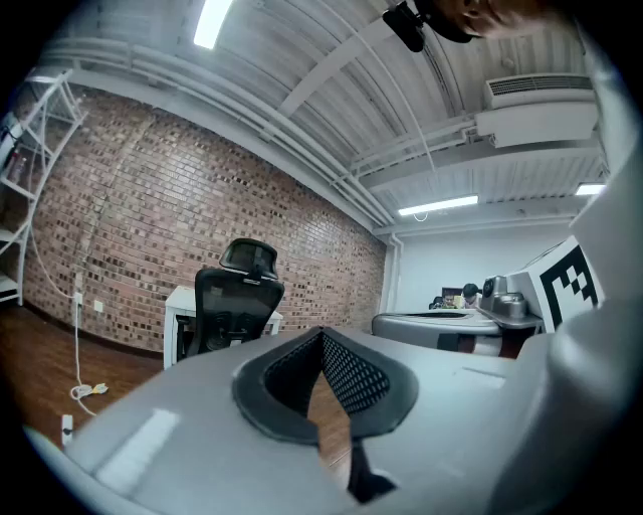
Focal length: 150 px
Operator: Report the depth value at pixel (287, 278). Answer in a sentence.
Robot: That's 1.79 metres.
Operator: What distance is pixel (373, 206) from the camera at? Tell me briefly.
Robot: Estimated at 2.54 metres.
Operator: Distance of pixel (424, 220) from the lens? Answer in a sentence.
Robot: It's roughly 2.60 metres from the lens.
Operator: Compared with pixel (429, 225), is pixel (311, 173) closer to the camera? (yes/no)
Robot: yes
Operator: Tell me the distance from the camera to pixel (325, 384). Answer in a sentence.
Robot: The camera is 1.29 metres from pixel (325, 384).
